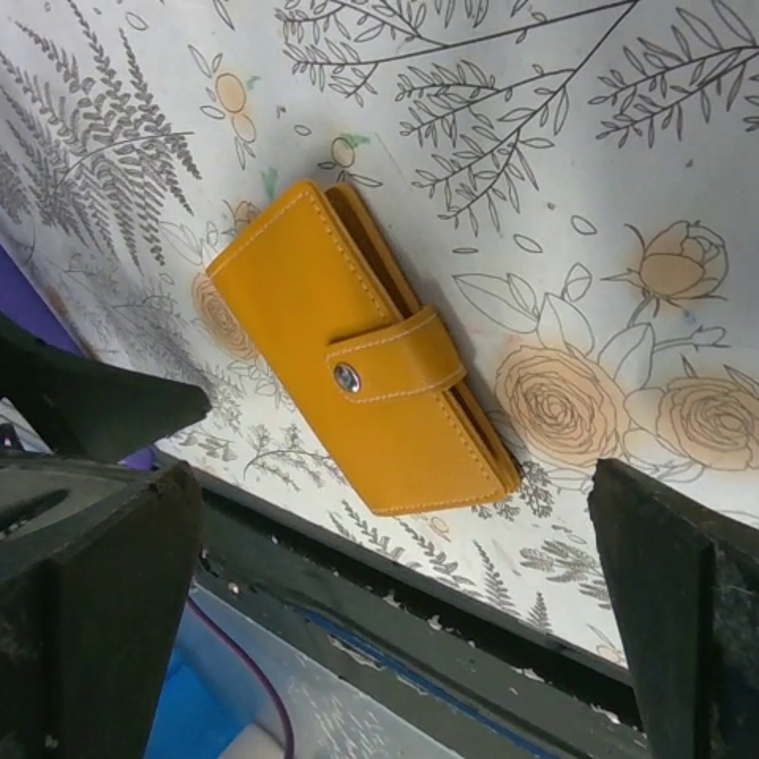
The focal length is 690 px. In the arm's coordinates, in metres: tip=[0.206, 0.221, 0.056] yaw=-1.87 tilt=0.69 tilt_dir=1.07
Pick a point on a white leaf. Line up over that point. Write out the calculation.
White leaf: pixel (628, 351)
Spot straight below the gripper: (524, 348)
Error right in the image ≈ 0.027 m
Error up in the image ≈ 0.012 m
Image right, in the arm's axes = (cos(yaw), sin(yaw)) = (cos(-1.87), sin(-1.87)) = (-0.295, -0.956)
Image up, in the arm's axes = (-sin(yaw), cos(yaw)) = (0.956, -0.295)
Move = error right · image right + error up · image up = 0.027 · (-0.295, -0.956) + 0.012 · (0.956, -0.295) = (0.004, -0.029) m
New position = tip + move = (0.206, 0.221) + (0.004, -0.029) = (0.210, 0.192) m
Distance to move = √(0.004² + (-0.029)²) = 0.029 m
Lined up before the move (within 0.02 m)? 0.029 ≥ 0.02, so no
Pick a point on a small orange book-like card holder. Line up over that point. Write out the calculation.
Small orange book-like card holder: pixel (353, 343)
Spot straight below the gripper: (524, 348)
Error right in the image ≈ -0.043 m
Error up in the image ≈ -0.008 m
Image right, in the arm's axes = (cos(yaw), sin(yaw)) = (cos(-1.87), sin(-1.87)) = (-0.295, -0.956)
Image up, in the arm's axes = (-sin(yaw), cos(yaw)) = (0.956, -0.295)
Move = error right · image right + error up · image up = -0.043 · (-0.295, -0.956) + (-0.008) · (0.956, -0.295) = (0.005, 0.043) m
New position = tip + move = (0.206, 0.221) + (0.005, 0.043) = (0.211, 0.264) m
Distance to move = √(0.005² + 0.043²) = 0.043 m
Lined up before the move (within 0.02 m)? 0.043 ≥ 0.02, so no
